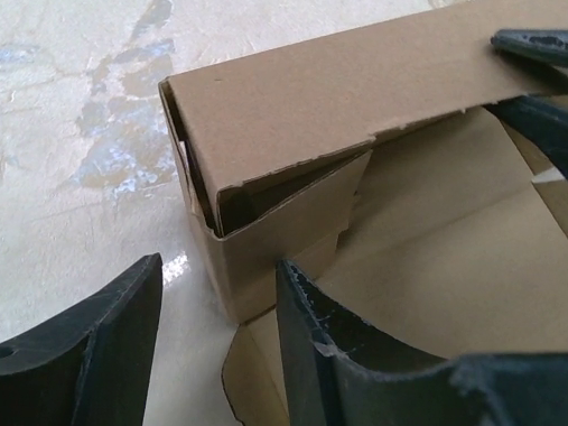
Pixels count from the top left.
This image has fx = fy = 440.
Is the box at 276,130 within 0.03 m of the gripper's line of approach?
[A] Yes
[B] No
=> B
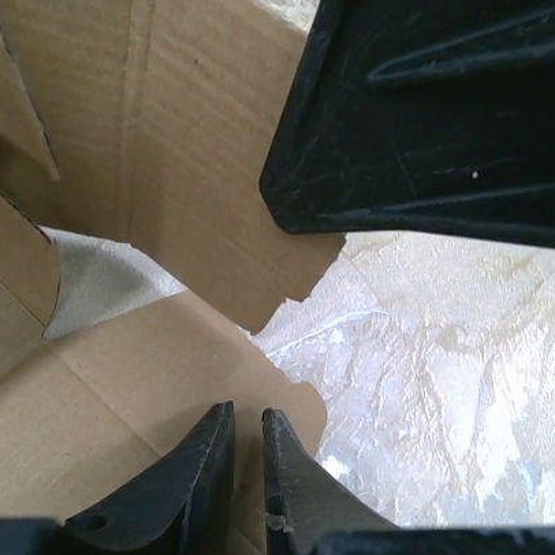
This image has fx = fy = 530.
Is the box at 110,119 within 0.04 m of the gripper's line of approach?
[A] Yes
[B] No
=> B
